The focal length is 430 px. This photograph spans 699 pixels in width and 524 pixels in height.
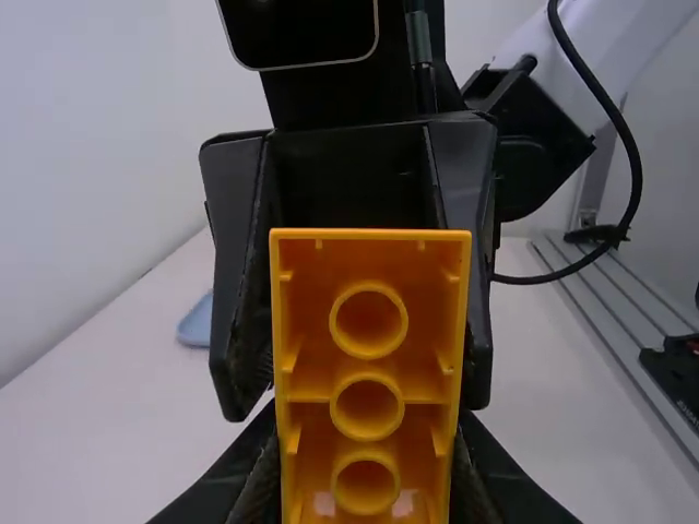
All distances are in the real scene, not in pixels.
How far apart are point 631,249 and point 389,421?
86.9 centimetres

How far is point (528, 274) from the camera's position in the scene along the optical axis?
71.9cm

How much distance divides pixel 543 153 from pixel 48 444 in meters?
0.467

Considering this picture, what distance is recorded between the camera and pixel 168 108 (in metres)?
0.776

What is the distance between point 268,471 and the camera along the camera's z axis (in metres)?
0.071

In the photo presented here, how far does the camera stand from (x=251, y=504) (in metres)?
0.062

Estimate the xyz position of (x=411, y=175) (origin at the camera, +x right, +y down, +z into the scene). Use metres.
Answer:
(0.016, -0.028, 0.133)

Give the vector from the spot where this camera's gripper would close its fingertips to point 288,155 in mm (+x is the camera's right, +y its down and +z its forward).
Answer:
(-22, -68, 36)

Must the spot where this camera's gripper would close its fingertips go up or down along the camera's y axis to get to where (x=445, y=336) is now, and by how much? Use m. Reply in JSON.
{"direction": "up", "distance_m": 0.022}

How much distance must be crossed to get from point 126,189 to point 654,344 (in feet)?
2.507

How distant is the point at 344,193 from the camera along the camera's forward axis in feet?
0.444

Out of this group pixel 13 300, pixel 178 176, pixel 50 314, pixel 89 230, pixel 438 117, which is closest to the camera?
pixel 438 117

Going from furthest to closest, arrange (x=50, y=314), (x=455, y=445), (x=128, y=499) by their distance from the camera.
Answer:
(x=50, y=314) → (x=128, y=499) → (x=455, y=445)

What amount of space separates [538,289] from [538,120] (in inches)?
20.67

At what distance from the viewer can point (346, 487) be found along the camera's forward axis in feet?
0.269

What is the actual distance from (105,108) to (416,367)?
2.313 ft

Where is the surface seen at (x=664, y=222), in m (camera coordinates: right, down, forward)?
(0.536, -0.077, 0.740)

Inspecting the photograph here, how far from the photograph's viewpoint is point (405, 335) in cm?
8.0

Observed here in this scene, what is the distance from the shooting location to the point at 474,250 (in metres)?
0.086

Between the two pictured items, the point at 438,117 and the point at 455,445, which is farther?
the point at 438,117

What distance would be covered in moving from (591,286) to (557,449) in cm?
31.7

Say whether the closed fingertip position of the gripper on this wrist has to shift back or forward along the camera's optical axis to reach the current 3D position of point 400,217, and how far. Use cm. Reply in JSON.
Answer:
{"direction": "forward", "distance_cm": 4.3}

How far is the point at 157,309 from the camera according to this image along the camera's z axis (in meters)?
0.608

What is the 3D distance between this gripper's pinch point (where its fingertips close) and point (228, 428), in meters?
0.356

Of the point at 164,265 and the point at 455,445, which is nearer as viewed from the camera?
the point at 455,445

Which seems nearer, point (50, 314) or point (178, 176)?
point (50, 314)

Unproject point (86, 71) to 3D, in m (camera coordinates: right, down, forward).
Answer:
(-0.375, -0.269, 0.582)
